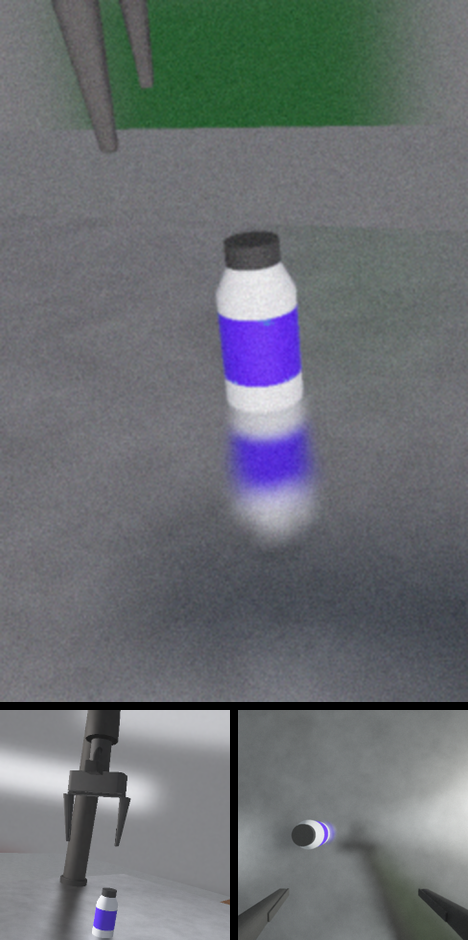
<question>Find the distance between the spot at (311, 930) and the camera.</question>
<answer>316 millimeters</answer>
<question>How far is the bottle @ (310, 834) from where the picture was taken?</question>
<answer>227 millimeters</answer>
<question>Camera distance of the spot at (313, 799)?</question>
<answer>322 millimeters</answer>
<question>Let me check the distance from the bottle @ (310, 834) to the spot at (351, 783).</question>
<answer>141 millimeters</answer>
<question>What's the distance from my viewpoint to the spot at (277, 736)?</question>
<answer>326 millimeters</answer>
